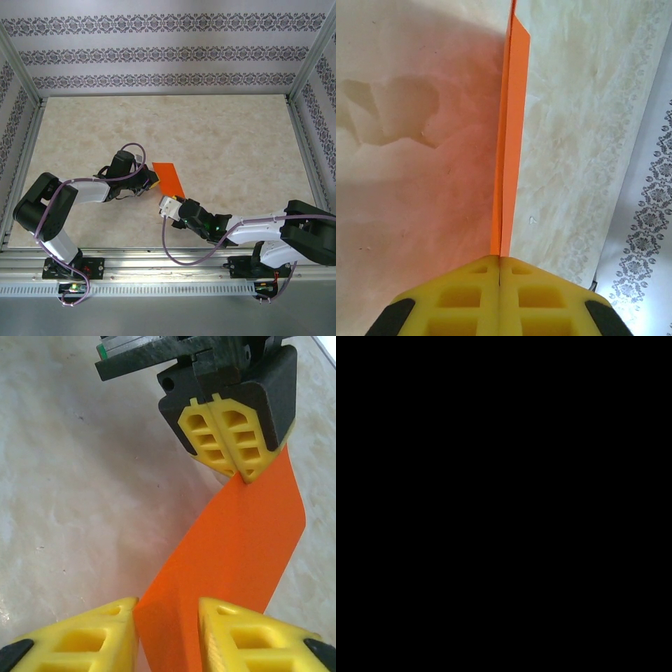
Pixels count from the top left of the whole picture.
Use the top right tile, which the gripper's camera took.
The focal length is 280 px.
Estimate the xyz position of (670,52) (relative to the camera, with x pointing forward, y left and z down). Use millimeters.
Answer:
(624, -373, -260)

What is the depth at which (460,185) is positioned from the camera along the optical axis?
14.3cm

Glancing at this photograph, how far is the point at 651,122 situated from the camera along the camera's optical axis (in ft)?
2.086

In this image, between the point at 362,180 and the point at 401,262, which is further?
the point at 401,262

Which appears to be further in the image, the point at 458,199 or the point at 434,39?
the point at 458,199

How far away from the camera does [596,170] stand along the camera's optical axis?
37.3 cm

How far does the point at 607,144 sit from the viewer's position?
388 millimetres

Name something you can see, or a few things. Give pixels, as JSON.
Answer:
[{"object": "paper", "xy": [511, 125]}]

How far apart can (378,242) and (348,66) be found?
66 mm

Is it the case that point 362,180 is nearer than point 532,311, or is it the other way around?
point 532,311

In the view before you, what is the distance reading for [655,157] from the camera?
630 millimetres

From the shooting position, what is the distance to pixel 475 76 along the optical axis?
0.130m

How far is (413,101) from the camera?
10.5 centimetres

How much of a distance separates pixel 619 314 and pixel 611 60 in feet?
1.998

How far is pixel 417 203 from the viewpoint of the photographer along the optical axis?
12.0cm

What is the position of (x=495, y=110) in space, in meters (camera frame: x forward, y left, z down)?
(0.150, 0.005, -0.031)

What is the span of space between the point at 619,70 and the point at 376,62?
322 mm

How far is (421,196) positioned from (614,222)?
2.082 feet
